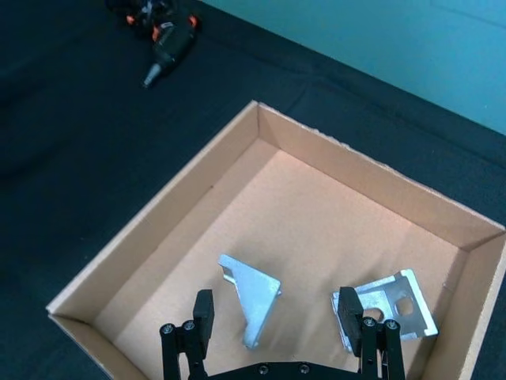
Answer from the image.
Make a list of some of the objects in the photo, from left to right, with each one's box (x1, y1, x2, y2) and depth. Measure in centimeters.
- cardboard box: [47, 102, 506, 380], 25.1 cm
- black screwdriver tool: [143, 14, 199, 88], 32.2 cm
- triangular metal bracket: [218, 254, 281, 349], 17.7 cm
- square metal bracket: [331, 269, 438, 352], 19.9 cm

